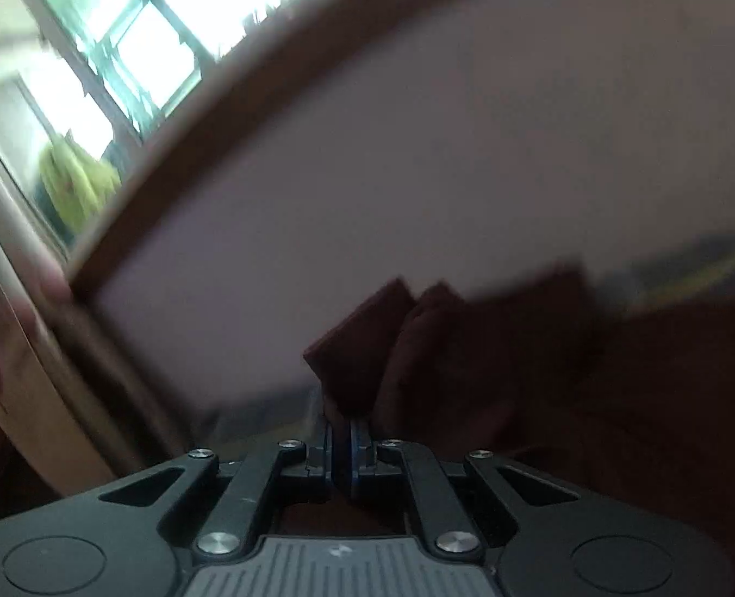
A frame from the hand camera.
### How far is the spot at (608, 101) from where the picture was taken? Use cm. No need to be exact.
30 centimeters

### Between the spot at (570, 49) and the spot at (541, 105), how far is it? Use cm. No need to be exact.
7 centimeters

### In terms of depth, which comes first from the camera: the spot at (587, 217) or the spot at (680, 343)?
The spot at (680, 343)

